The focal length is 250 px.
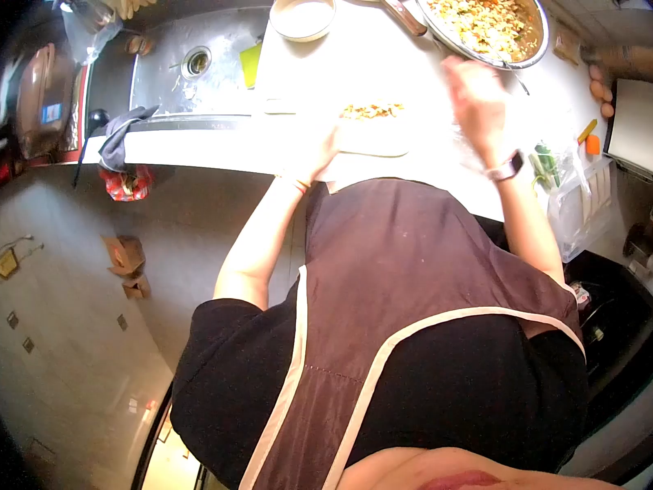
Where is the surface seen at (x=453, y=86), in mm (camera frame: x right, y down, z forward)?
(160, -205, 245)

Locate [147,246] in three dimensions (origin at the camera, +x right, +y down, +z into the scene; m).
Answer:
(-1.218, 0.010, 1.387)

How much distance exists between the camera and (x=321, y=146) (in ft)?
1.190

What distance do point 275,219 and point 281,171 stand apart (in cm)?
7.6

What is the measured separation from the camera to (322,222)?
1.256 feet

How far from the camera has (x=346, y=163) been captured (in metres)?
0.488

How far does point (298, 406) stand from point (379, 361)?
6.8 cm

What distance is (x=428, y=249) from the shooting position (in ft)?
0.831

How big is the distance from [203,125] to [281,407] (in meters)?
0.517

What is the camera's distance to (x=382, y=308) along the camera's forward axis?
20.0 centimetres

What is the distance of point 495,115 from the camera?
22.4 cm

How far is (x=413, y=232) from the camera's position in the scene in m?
0.275

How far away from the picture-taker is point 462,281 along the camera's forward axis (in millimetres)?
215

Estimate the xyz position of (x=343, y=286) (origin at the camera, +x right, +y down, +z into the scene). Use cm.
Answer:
(1.5, 3.6, 21.9)

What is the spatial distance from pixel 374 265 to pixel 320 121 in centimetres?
25.3

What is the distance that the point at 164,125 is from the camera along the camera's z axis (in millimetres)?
436

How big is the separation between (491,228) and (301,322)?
0.484 meters
